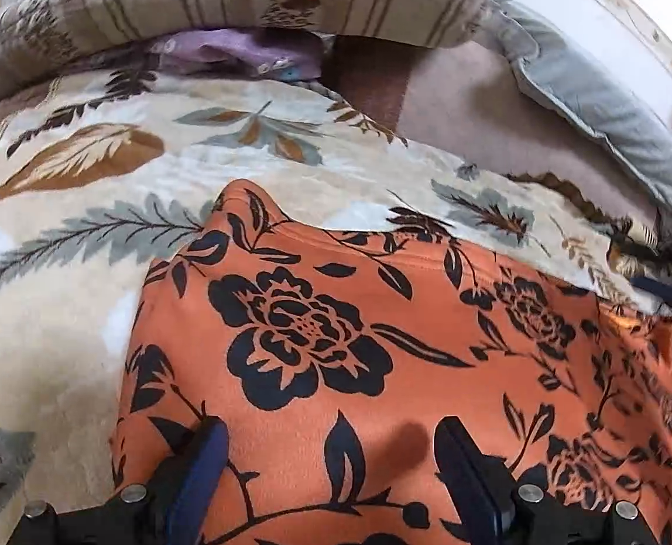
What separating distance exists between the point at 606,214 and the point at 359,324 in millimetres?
595

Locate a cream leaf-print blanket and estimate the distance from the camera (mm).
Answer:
(37, 289), 147 mm

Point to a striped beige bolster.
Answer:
(225, 3)

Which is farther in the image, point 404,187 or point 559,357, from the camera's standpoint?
point 404,187

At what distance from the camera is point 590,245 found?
0.457 meters

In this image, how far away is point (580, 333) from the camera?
0.221 meters

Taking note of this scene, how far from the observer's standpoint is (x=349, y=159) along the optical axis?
0.360m

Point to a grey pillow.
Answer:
[606, 120]

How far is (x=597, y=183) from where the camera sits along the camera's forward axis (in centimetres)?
49.9

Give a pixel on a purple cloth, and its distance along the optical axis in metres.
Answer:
(236, 52), 0.345 metres

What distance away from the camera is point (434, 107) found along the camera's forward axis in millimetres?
463

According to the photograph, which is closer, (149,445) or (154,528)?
(154,528)

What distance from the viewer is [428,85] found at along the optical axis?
17.81 inches

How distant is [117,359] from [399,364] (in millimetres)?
126

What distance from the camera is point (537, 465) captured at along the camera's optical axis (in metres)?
0.124

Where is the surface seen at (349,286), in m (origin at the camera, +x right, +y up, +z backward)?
(0.007, -0.007, -0.183)

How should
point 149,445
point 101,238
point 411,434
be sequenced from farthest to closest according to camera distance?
point 101,238 → point 411,434 → point 149,445

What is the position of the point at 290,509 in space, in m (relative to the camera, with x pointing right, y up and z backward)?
(-0.014, -0.073, -0.094)

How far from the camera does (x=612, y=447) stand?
0.149 m

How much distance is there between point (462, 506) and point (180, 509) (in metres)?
0.074

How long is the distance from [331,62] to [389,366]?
0.491 meters
